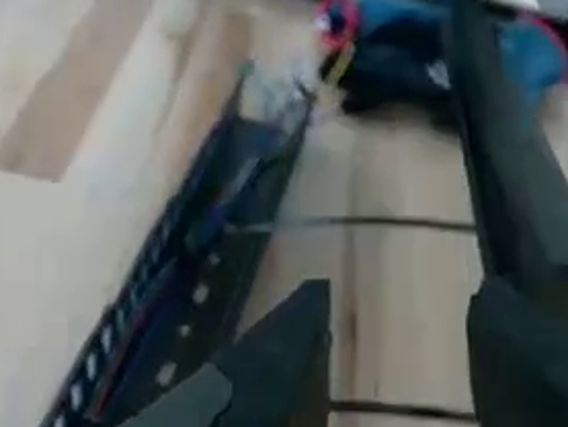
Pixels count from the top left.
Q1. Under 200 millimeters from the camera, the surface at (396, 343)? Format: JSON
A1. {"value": false}

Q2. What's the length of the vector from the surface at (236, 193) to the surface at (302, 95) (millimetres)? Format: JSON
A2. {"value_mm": 135}

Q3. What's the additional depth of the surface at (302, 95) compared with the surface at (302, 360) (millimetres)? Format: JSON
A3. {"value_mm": 436}

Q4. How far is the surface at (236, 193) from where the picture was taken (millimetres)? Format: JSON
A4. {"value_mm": 413}

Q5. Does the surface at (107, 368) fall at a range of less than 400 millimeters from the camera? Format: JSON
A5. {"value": true}

